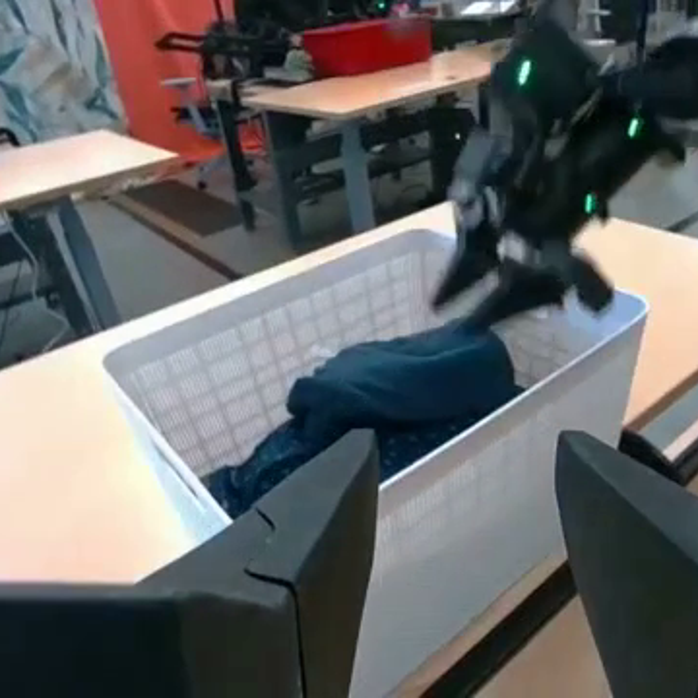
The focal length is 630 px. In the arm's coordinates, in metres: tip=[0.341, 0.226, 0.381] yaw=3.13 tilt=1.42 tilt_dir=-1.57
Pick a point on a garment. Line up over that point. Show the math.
Garment: at (415, 386)
Spot straight below the gripper: below the picture
Gap right in the picture ≈ -0.034 m
Gap up in the picture ≈ 0.353 m
Picture right, in the arm's axes = (cos(yaw), sin(yaw)) = (cos(3.13), sin(3.13)) = (-1.000, 0.012)
Picture up, in the arm's axes = (-sin(yaw), cos(yaw)) = (-0.012, -1.000)
Move = gap right · picture right + gap up · picture up = -0.034 · (-1.000, 0.012) + 0.353 · (-0.012, -1.000) = (0.030, -0.353) m
New position = tip + move = (0.341, 0.226) + (0.030, -0.353) = (0.371, -0.127) m
Distance to move = √(0.030² + (-0.353)²) = 0.354 m
Lined up already (within 0.02 m)? 0.354 ≥ 0.02, so no
